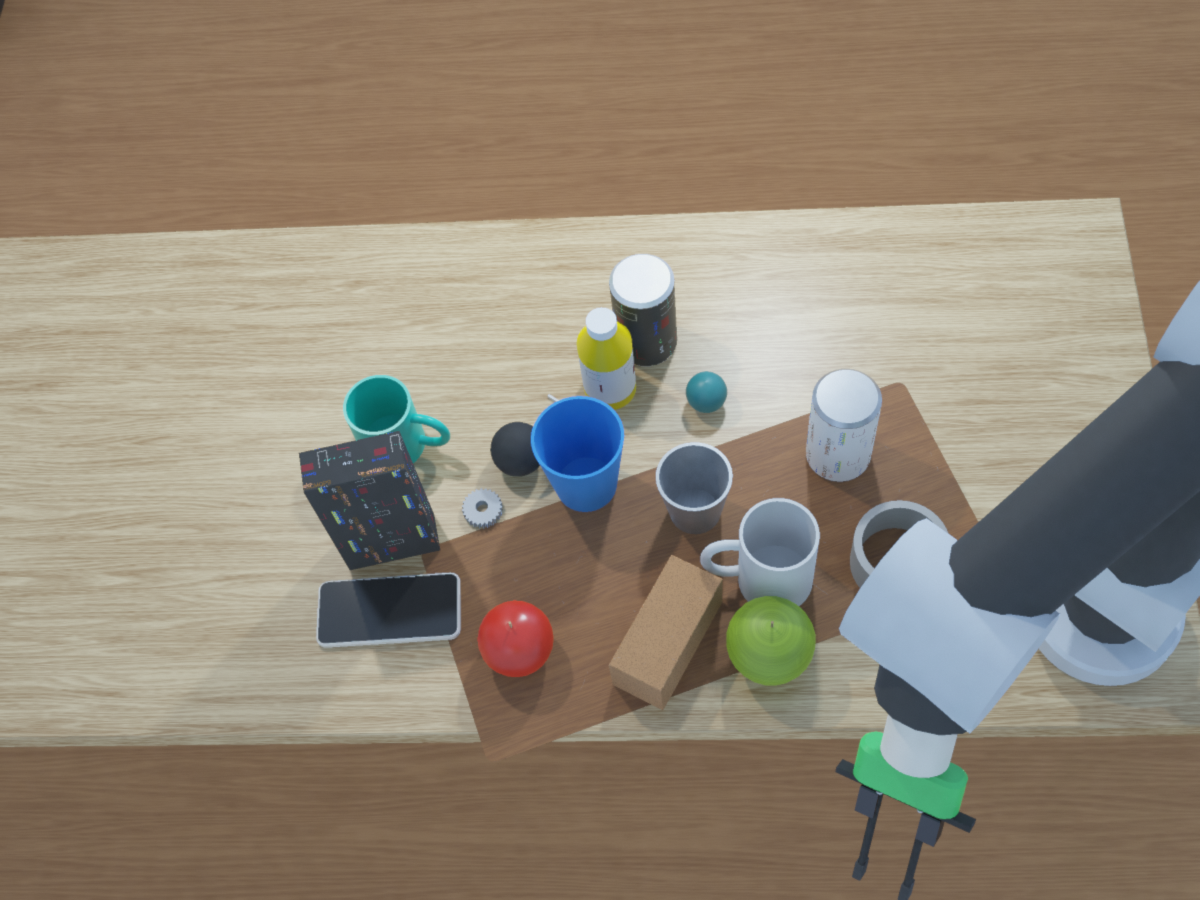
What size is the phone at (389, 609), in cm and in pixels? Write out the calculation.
Physical size ≈ 14.3 cm
Opposite edges: (317, 614), (460, 605)
Size in the image = sqrt((460 - 317)^2 + (614 - 605)^2) = 143 px
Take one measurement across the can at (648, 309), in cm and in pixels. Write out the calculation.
Physical size ≈ 6.2 cm
Opposite edges: (614, 313), (675, 306)
Size in the image = sqrt((675 - 614)^2 + (313 - 306)^2) = 61 px
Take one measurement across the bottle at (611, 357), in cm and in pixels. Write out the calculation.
Physical size ≈ 5.4 cm
Opposite edges: (579, 362), (632, 355)
Size in the image = sqrt((632 - 579)^2 + (362 - 355)^2) = 53 px
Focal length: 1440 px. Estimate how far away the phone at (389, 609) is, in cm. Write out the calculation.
Distance from the camera = focal length * physical size / size in the image = 1440 * 14.3 / 143 = 144.0 cm
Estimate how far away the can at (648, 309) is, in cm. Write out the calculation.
Distance from the camera = focal length * physical size / size in the image = 1440 * 6.2 / 61 = 146.4 cm
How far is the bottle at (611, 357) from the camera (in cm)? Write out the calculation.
Distance from the camera = focal length * physical size / size in the image = 1440 * 5.4 / 53 = 146.7 cm
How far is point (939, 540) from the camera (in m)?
1.04
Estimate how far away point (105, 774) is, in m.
2.11
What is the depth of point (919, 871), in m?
1.96
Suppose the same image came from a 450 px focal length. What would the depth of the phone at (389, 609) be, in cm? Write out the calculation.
Distance from the camera = focal length * physical size / size in the image = 450 * 14.3 / 143 = 45.0 cm
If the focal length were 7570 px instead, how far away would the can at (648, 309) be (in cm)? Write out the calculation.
Distance from the camera = focal length * physical size / size in the image = 7570 * 6.2 / 61 = 769.4 cm
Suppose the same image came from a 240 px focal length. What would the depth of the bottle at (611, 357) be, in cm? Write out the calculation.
Distance from the camera = focal length * physical size / size in the image = 240 * 5.4 / 53 = 24.5 cm
